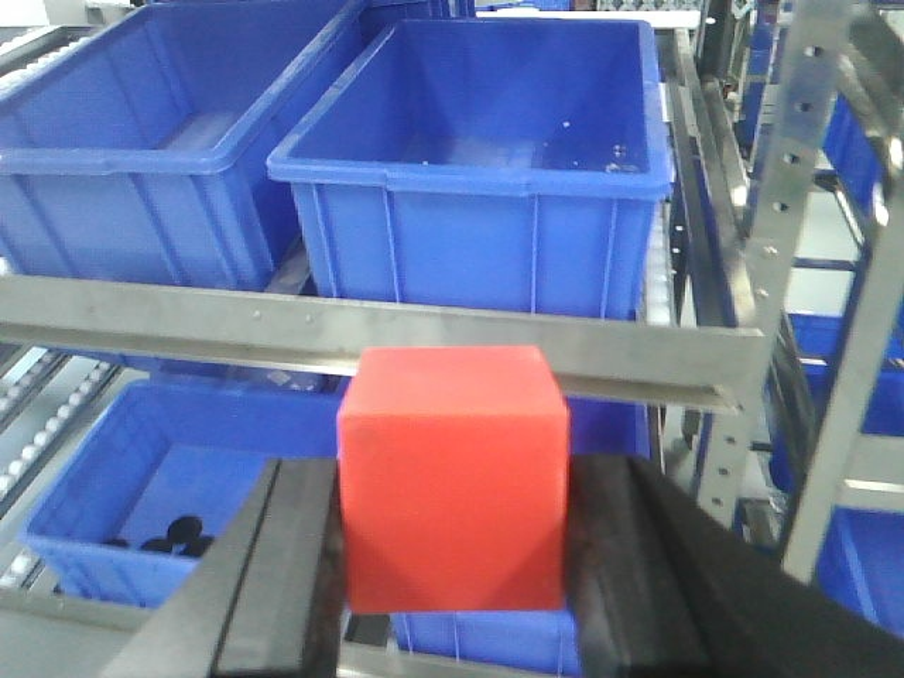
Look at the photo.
Query: Can you tell how far the empty top bin at 480,240 is from the camera in inches? Roughly is fine.
Result: 26 inches.
Query: I need the actual distance from the empty top bin at 480,240 to the red block at 452,423, not the on-screen one. I need it in inches. Roughly is fine.
Result: 22 inches.
Query: So how far away from us is the red block at 452,423 in this picture in inches? Roughly is fine.
Result: 4 inches.
Query: Is the breadth of the red block at 452,423 smaller than 0.68 inches? Write 1 for yes and 0 for no.
Result: 0
